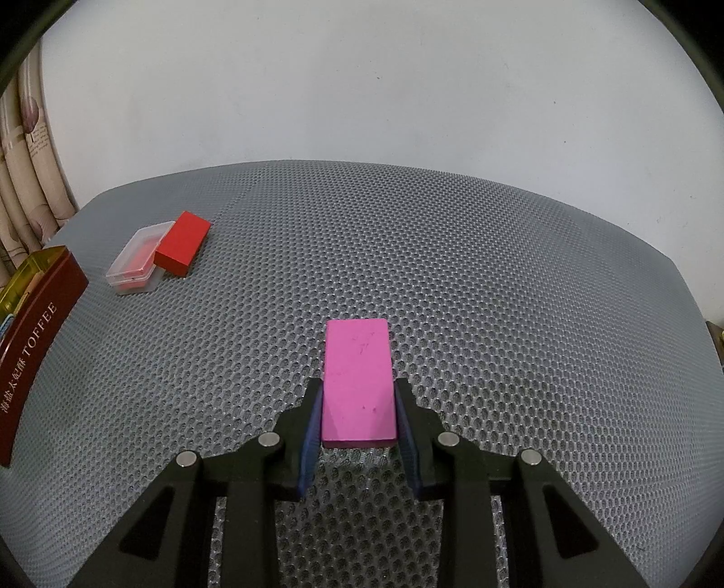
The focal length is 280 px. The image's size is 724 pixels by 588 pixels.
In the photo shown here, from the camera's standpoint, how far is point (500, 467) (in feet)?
0.21

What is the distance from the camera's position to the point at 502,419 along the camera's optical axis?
135 millimetres

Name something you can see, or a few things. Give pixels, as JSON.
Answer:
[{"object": "flat pink block", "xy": [359, 375]}, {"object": "red block", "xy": [183, 243]}]

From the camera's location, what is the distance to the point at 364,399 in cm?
11.1

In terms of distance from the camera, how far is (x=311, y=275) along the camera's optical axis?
0.21m

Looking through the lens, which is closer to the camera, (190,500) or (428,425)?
(190,500)

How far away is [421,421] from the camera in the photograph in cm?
8.9

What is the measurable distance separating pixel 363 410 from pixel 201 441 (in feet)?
0.34

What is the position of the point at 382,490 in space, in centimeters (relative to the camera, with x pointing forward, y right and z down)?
(11.4, 0.8, 9.2)

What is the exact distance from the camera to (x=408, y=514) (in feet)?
0.35

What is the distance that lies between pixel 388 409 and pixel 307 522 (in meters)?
0.07

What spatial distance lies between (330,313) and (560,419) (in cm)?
16.7

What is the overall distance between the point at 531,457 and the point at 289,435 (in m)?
0.07

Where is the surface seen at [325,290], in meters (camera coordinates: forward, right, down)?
(0.197, -0.029, -0.010)

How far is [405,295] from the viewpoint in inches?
7.62

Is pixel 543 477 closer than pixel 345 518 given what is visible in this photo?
Yes

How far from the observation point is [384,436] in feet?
0.33
